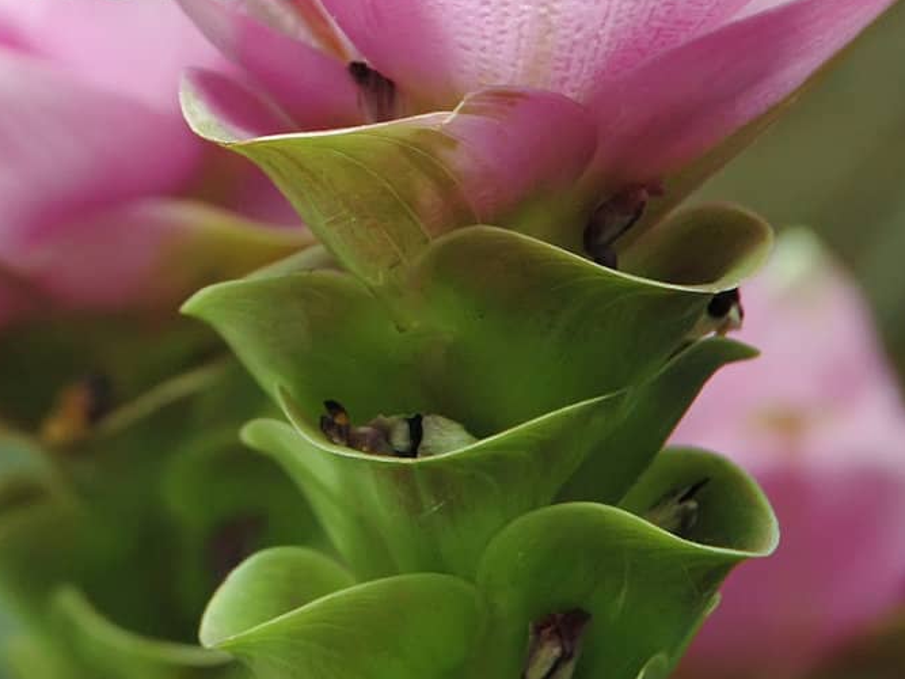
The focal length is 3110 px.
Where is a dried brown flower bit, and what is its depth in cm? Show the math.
Position in the image: (394, 435)
Edge pixels: (319, 425), (475, 440)
Apparent span = √((475 - 319)² + (440 - 425)²) = 157 px
Real span ≈ 1.2 cm
Depth = focal length · real span / apparent span = 3110 · 1.2 / 157 = 23.8 cm
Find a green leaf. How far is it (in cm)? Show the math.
Position in the image: (471, 327)
Edge pixels: (185, 310), (753, 258)
Apparent span = √((753 - 185)² + (310 - 258)²) = 570 px
Real span ≈ 4.3 cm
Depth = focal length · real span / apparent span = 3110 · 4.3 / 570 = 23.5 cm
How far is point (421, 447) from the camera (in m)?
0.234
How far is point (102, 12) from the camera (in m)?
0.282
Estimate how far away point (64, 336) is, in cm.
29.0
